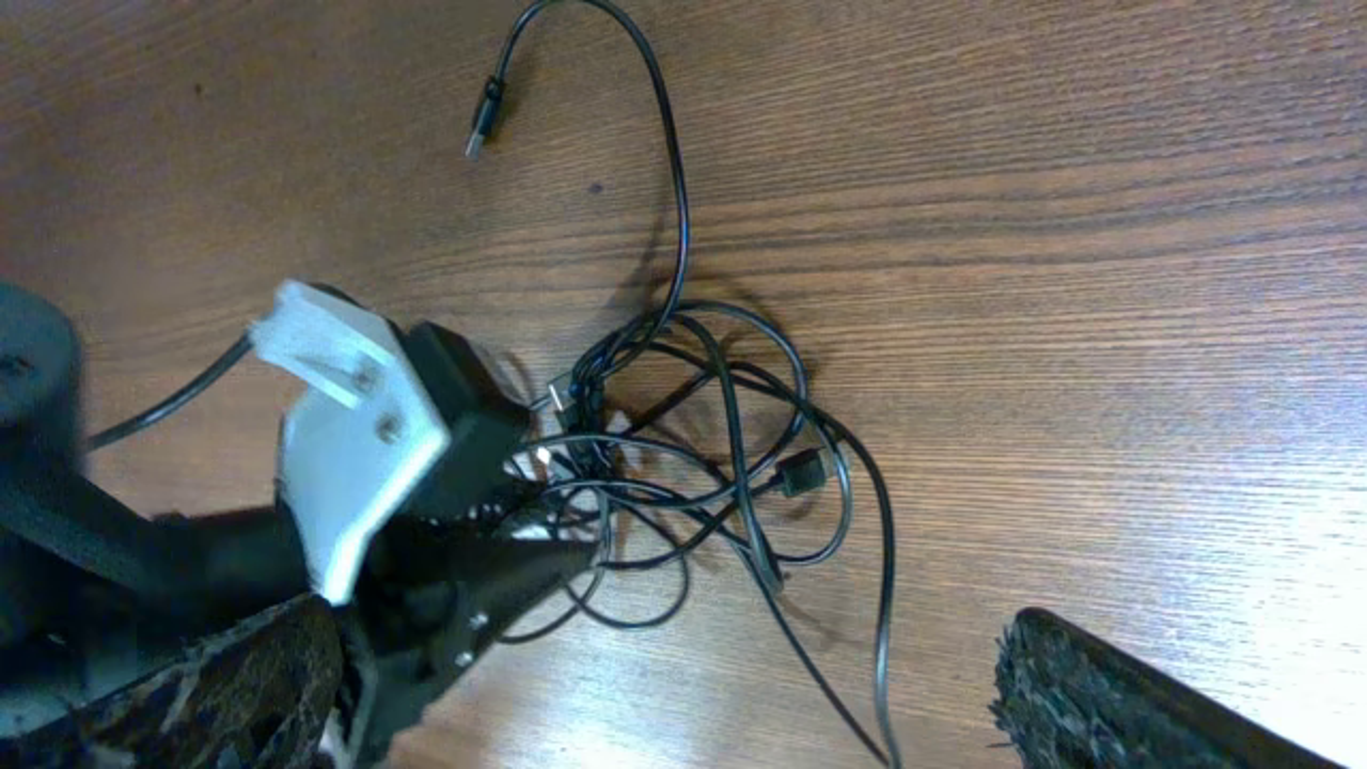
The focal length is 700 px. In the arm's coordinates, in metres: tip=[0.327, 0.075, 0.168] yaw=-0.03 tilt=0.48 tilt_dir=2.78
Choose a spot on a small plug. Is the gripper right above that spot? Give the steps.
Small plug: at (485, 118)
Going straight down, the gripper lands at: (898, 359)
Offset right in the picture ~ -0.179 m
Offset up in the picture ~ 0.087 m
Picture right, in the arm's axes = (cos(yaw), sin(yaw)) = (cos(-0.03), sin(-0.03)) = (1.000, -0.030)
Picture up, in the arm's axes = (-sin(yaw), cos(yaw)) = (0.030, 1.000)
Move = offset right * picture right + offset up * picture up = -0.179 * (1.000, -0.030) + 0.087 * (0.030, 1.000) = (-0.176, 0.092) m
Target = tip + move = (0.327, 0.075) + (-0.176, 0.092) = (0.151, 0.167) m
Distance to move = sqrt((-0.176)**2 + 0.092**2) = 0.199 m
Lined up (within 0.02 m)? 0.199 >= 0.02, so no
